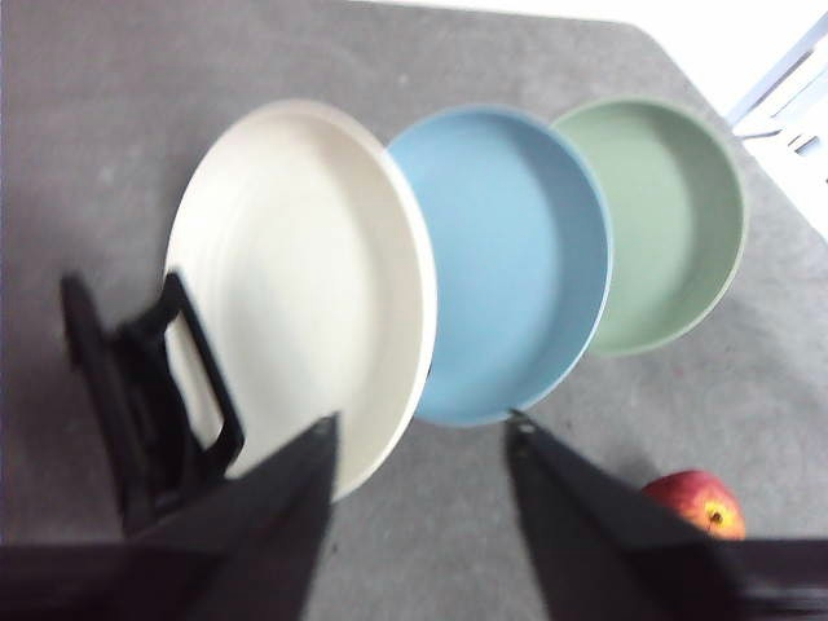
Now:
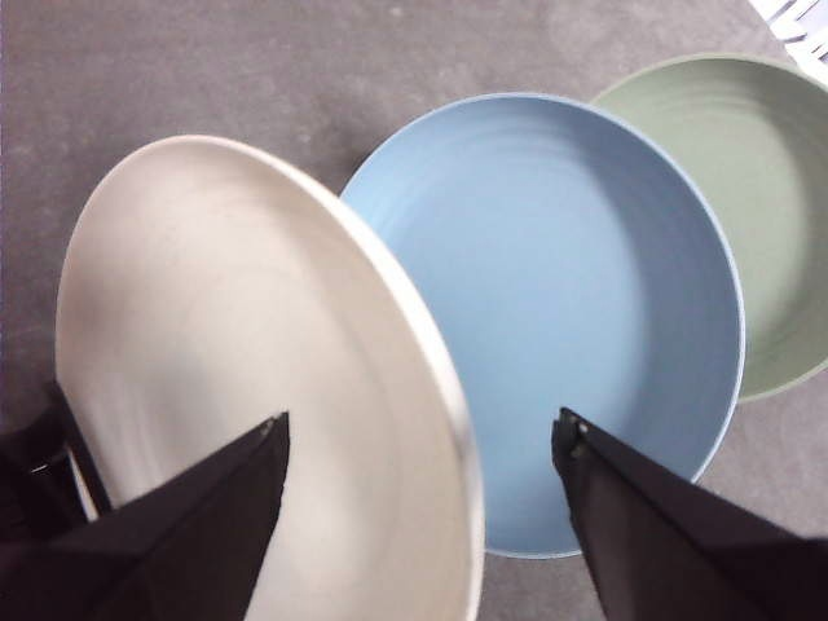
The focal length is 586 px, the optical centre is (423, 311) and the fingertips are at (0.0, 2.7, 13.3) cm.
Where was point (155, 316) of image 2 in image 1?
[242, 238]
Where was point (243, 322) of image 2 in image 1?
[300, 238]
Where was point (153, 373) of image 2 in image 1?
[233, 280]
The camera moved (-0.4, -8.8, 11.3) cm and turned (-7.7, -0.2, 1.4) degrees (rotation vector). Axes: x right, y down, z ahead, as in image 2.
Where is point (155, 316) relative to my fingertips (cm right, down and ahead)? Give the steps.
Same point in image 1: (242, 238)
Lens distortion: small
Without the rotation = (242, 238) rotated by (7.7, 0.2, -1.4) degrees = (237, 161)
Disparity in y = 161 - 316 = -155 px
Pixels from centre = 161 - 311 = -150 px
Depth = (focal length * move down - pixels from centre * move ahead) / disparity = (586 * (-8.8) - (-150) * 11.3) / (-155) = (-5156.8 - (-1695)) / (-155) = -3461.8 / (-155) = 22.3 cm
Right of the camera = (x - centre x) * depth / focal length = (155 - 423) * 22.3 / 586 = -10.2 cm
Down from the camera = (y - centre y) * depth / focal length = (316 - 311) * 22.3 / 586 = 0.2 cm
Offset = (right, down, depth) - fingertips = (-10.2, 0.2, 22.3) - (0.0, 2.7, 13.3) = (-10.2, -2.5, 9.0) cm
Is that point where the fingertips would close? no
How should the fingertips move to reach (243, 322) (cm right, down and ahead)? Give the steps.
Same point in image 1: (300, 238)
Lens distortion: small
Without the rotation = (300, 238) rotated by (7.7, 0.2, -1.4) degrees = (296, 159)
Disparity in y = 159 - 322 = -163 px
Pixels from centre = 159 - 311 = -152 px
Depth = (focal length * move down - pixels from centre * move ahead) / disparity = (586 * (-8.8) - (-152) * 11.3) / (-163) = (-5156.8 - (-1717.6)) / (-163) = -3439.2 / (-163) = 21.1 cm
Right of the camera = (x - centre x) * depth / focal length = (243 - 423) * 21.1 / 586 = -6.5 cm
Down from the camera = (y - centre y) * depth / focal length = (322 - 311) * 21.1 / 586 = 0.4 cm
Offset = (right, down, depth) - fingertips = (-6.5, 0.4, 21.1) - (0.0, 2.7, 13.3) = (-6.5, -2.3, 7.8) cm
Is that point where the fingertips would close? no
